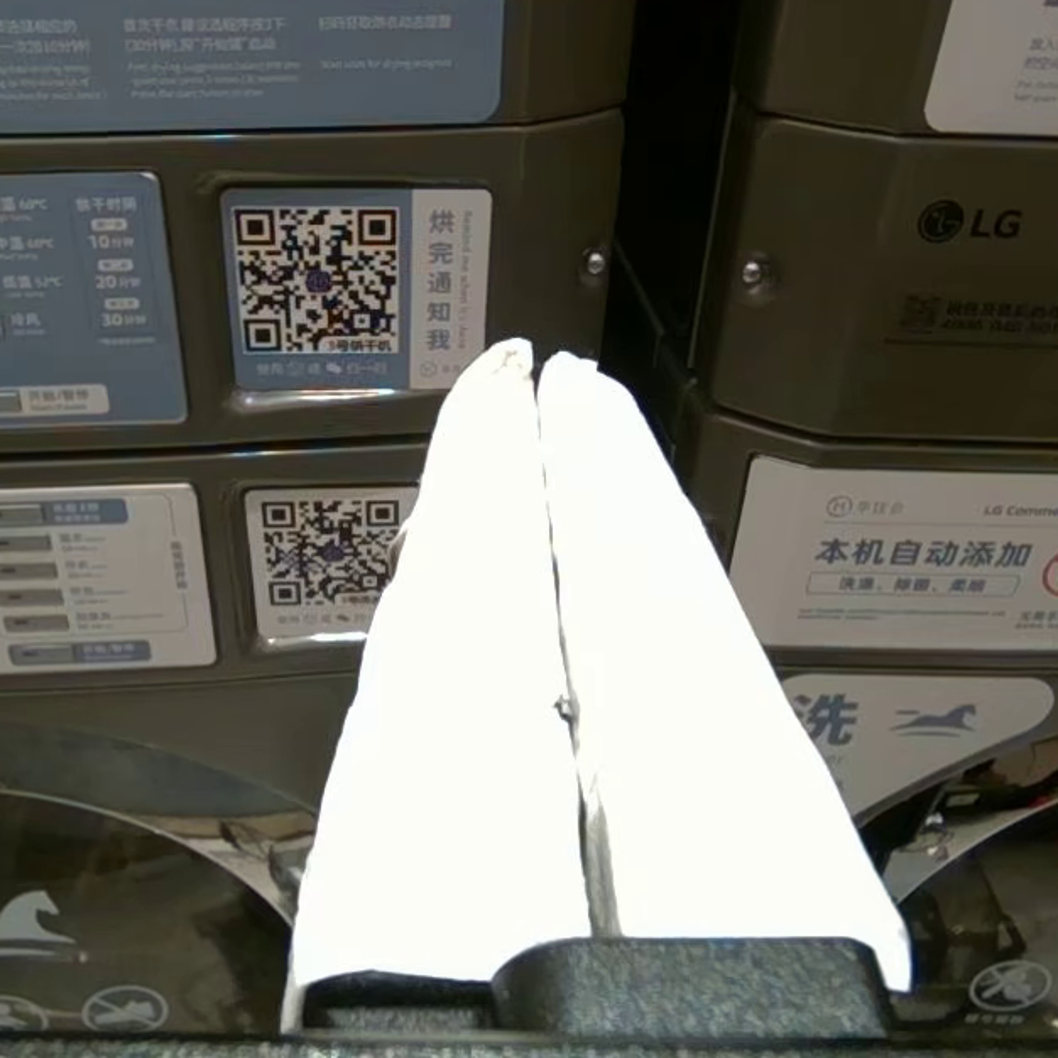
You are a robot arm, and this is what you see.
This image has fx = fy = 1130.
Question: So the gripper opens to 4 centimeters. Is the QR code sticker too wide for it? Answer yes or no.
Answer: yes

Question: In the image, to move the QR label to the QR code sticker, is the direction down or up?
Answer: up

